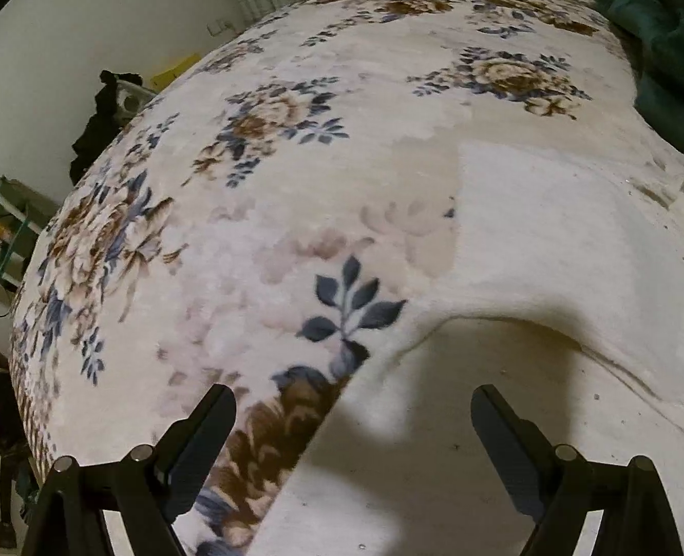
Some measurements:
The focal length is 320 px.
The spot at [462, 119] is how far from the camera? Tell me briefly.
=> 27.1 centimeters.
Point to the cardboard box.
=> I'd need a view that shows the cardboard box, and this one doesn't.
